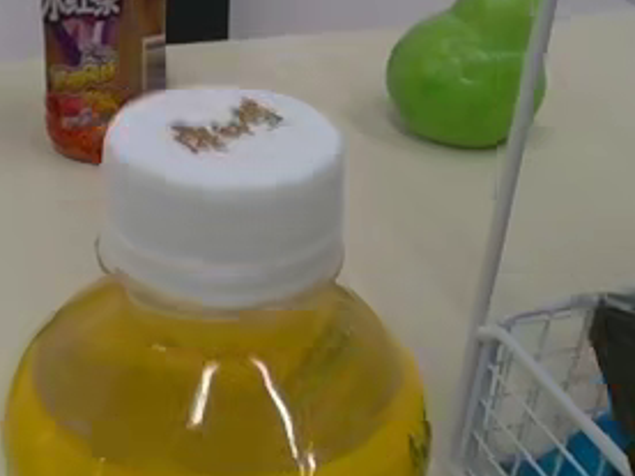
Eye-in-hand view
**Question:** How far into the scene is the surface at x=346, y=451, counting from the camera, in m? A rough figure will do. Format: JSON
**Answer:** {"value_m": 0.11}

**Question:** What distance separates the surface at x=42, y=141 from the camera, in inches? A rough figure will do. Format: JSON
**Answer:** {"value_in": 17}

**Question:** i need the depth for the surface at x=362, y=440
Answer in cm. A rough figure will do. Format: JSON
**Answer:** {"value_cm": 12}

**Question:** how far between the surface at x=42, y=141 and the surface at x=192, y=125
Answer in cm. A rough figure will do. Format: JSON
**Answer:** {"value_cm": 35}

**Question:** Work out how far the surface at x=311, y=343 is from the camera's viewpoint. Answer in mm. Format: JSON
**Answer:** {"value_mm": 117}

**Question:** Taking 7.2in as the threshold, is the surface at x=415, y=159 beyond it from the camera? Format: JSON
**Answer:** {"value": true}

